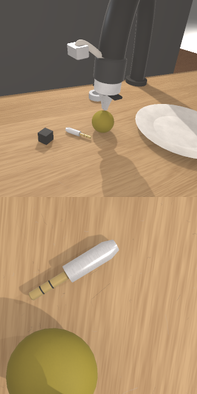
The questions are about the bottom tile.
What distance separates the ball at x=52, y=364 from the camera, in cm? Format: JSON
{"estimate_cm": 14.5}
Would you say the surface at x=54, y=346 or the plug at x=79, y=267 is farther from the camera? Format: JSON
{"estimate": "plug at x=79, y=267"}
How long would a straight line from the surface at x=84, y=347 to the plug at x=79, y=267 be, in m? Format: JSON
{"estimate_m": 0.053}
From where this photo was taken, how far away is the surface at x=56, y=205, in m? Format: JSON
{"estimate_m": 0.187}
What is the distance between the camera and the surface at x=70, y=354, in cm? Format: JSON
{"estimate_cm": 15.2}
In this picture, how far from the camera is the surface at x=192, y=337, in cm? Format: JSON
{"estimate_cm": 20.5}
